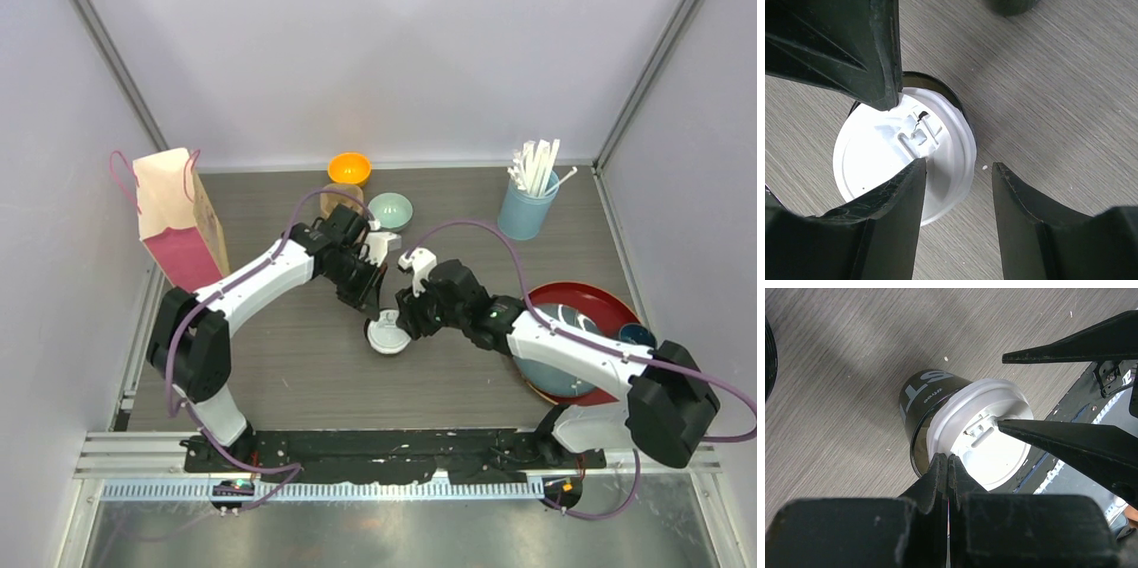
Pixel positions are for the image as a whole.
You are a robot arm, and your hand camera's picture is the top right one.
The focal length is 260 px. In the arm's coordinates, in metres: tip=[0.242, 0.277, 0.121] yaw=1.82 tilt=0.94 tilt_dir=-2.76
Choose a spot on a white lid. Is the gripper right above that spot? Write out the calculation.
White lid: at (878, 155)
Going straight down, the gripper lands at: (957, 168)
Offset right in the image ≈ -0.049 m
Offset up in the image ≈ 0.007 m
Image right, in the arm's axes = (cos(yaw), sin(yaw)) = (cos(1.82), sin(1.82)) = (-0.247, 0.969)
Image up, in the arm's axes = (-sin(yaw), cos(yaw)) = (-0.969, -0.247)
Move = offset right * image right + offset up * image up = -0.049 * (-0.247, 0.969) + 0.007 * (-0.969, -0.247) = (0.005, -0.049) m
New position = tip + move = (0.242, 0.277) + (0.005, -0.049) = (0.247, 0.228) m
Length of the move = sqrt(0.005^2 + (-0.049)^2) = 0.049 m
Lined up (within 0.02 m)? 0.049 >= 0.02, so no
